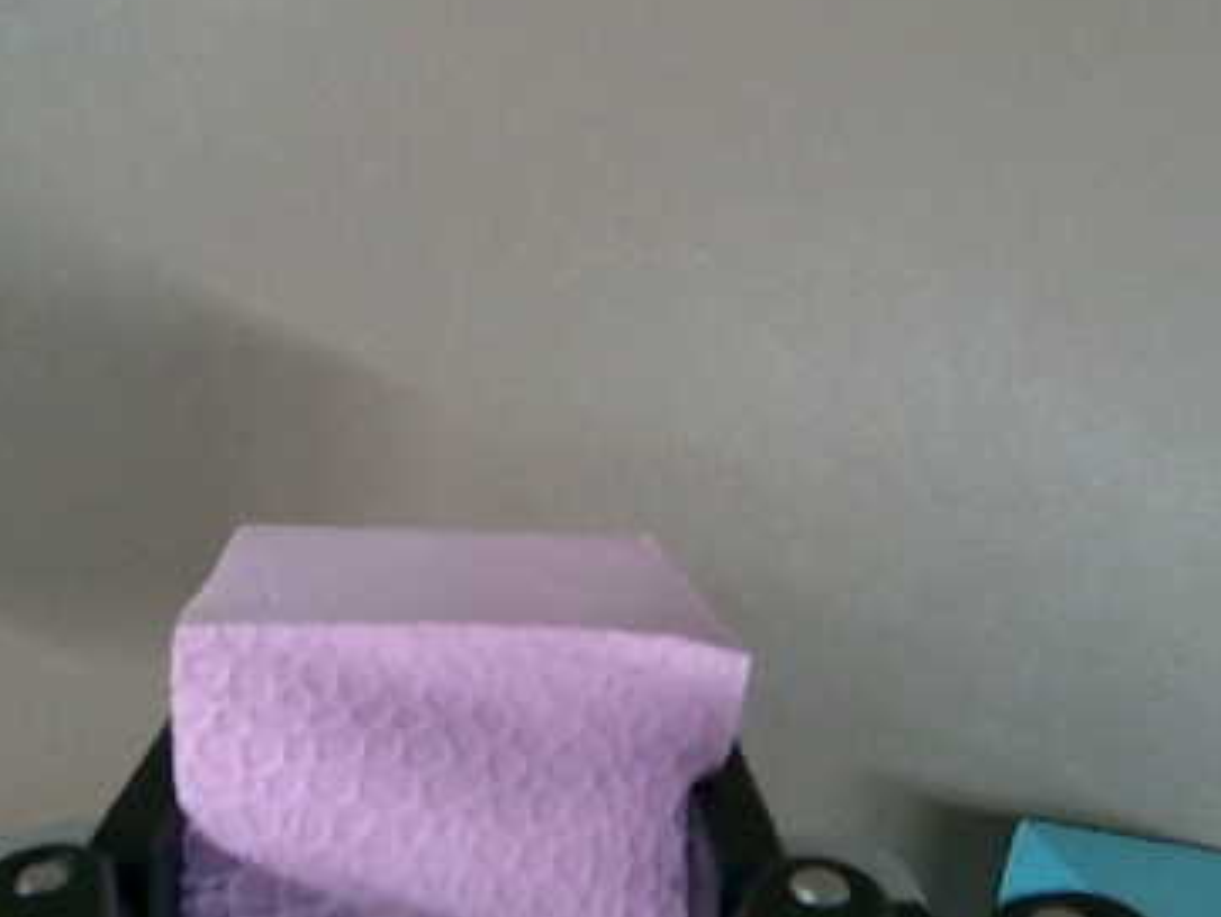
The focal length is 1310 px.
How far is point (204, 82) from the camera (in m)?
0.27
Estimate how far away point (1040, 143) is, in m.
0.29
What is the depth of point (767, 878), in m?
0.12
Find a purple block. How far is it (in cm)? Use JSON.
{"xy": [446, 736], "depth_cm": 12.5}
